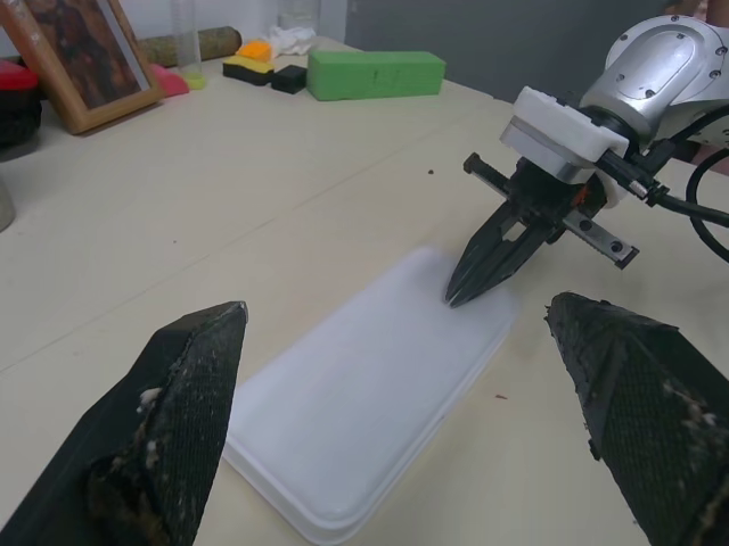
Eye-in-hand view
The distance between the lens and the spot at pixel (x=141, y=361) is 6.9 cm.
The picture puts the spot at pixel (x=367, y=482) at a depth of 22.7 cm.
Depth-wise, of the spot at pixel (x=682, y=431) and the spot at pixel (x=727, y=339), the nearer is the spot at pixel (x=682, y=431).
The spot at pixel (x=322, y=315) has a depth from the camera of 30.2 cm.
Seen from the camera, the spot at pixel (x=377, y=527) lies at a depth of 21.5 cm.
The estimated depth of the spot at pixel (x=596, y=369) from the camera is 8.3 cm.
